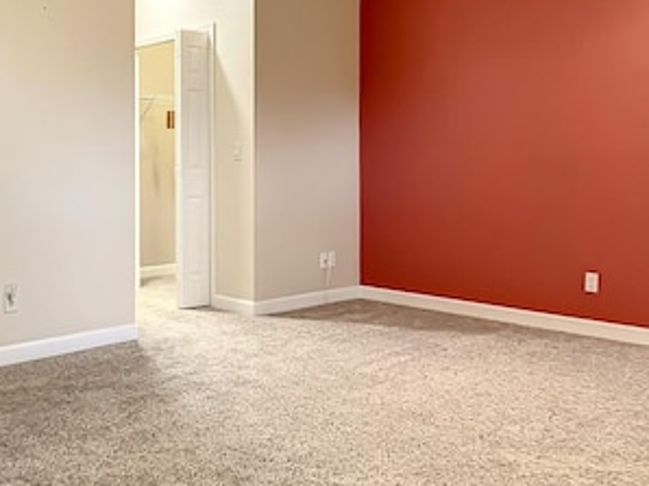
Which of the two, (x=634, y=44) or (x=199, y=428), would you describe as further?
(x=634, y=44)

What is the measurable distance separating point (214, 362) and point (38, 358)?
956mm

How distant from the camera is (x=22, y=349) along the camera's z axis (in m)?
3.71

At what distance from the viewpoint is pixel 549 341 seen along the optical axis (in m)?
4.58

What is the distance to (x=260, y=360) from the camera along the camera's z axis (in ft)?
12.9

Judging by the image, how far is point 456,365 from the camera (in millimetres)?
3948

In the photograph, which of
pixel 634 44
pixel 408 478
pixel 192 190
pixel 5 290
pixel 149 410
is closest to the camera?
pixel 408 478

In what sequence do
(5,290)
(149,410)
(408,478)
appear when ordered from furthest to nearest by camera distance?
1. (5,290)
2. (149,410)
3. (408,478)

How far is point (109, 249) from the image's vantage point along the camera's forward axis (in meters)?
4.11

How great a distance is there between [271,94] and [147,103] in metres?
1.82

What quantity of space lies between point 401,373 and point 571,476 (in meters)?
1.24

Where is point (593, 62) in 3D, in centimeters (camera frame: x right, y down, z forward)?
(166, -115, 467)

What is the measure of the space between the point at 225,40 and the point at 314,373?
105 inches

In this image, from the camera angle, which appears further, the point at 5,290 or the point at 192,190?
the point at 192,190

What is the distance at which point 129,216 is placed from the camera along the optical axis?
419 centimetres

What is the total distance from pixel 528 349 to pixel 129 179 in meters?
2.51

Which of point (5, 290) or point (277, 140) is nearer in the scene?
point (5, 290)

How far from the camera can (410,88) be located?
18.1 ft

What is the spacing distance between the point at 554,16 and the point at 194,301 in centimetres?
316

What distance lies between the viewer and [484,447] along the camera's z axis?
2.80 meters

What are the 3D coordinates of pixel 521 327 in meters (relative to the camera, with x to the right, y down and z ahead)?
(1.25, 0.53, 4.93)

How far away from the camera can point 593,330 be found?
4.79m

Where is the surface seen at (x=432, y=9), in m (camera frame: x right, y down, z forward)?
(0.78, -1.74, 5.34)
